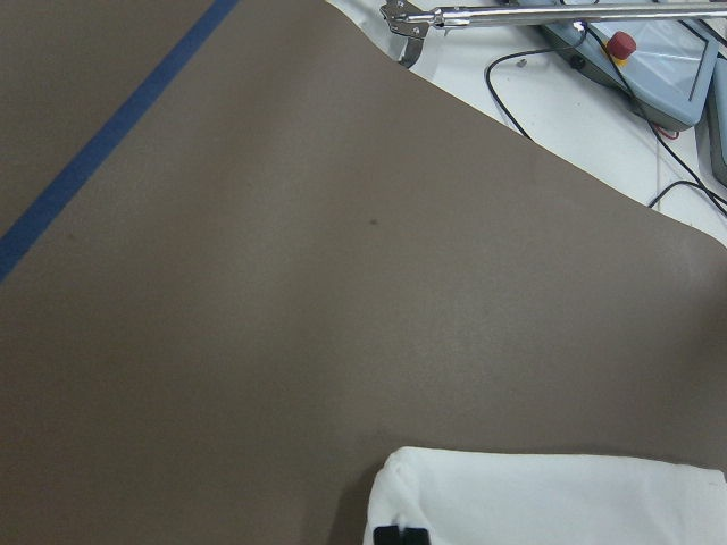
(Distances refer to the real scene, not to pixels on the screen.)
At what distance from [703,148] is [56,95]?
66.8 cm

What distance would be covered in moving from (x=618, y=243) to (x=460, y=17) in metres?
0.301

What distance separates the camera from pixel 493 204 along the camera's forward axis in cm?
29.5

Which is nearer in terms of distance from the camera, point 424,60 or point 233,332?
point 233,332

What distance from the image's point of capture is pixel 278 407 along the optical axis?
0.201m

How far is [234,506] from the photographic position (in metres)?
0.181

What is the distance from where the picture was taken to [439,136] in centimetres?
30.3

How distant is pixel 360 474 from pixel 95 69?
0.688ft

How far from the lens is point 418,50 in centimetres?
49.0

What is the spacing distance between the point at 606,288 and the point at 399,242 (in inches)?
5.04

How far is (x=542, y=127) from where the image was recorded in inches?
20.65

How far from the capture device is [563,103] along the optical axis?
1.824 ft

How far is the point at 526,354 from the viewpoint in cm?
25.7

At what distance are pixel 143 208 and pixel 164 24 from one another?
11.0 centimetres

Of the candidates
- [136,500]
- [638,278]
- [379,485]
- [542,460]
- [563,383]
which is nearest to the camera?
[136,500]

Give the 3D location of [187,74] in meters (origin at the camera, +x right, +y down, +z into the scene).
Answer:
(-0.085, -0.097, 0.255)

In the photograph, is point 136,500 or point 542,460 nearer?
point 136,500

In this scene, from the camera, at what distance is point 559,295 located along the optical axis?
0.926 feet

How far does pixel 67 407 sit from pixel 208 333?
0.053m

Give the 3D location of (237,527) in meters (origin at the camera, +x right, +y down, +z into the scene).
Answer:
(-0.043, 0.085, 0.178)

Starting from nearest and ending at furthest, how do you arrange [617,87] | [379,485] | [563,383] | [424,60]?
[379,485], [563,383], [424,60], [617,87]

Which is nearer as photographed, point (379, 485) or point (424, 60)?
point (379, 485)

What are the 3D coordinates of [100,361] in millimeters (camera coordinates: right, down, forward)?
(-92, 30, 185)
